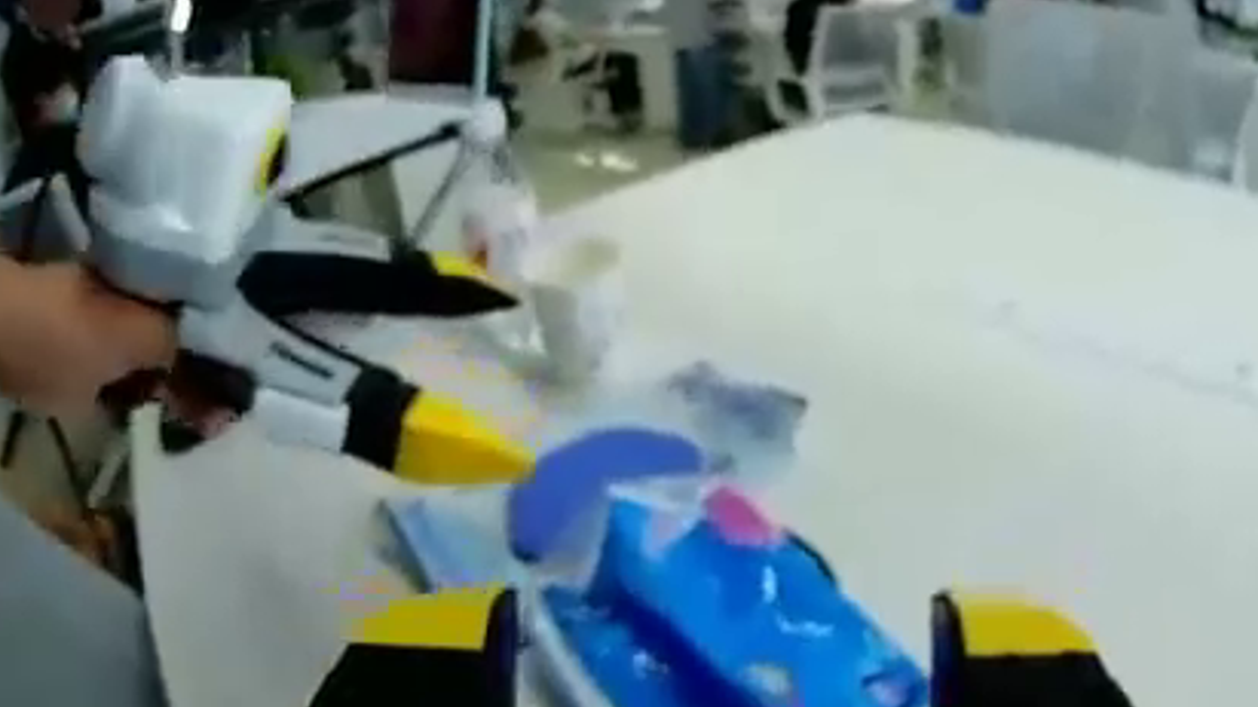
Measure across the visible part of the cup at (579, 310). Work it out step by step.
True size ≈ 5.3 cm
Edge pixels: (536, 315), (621, 306)
Apparent size = √((621 - 536)² + (315 - 306)²) = 85 px
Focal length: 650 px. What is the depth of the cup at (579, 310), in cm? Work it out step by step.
Distance from the camera = focal length · true size / apparent size = 650 · 5.3 / 85 = 40.5 cm
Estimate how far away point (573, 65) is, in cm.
432.5
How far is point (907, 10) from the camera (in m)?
3.13
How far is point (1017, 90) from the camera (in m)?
1.14
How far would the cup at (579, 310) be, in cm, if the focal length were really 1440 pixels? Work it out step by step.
Distance from the camera = focal length · true size / apparent size = 1440 · 5.3 / 85 = 89.8 cm
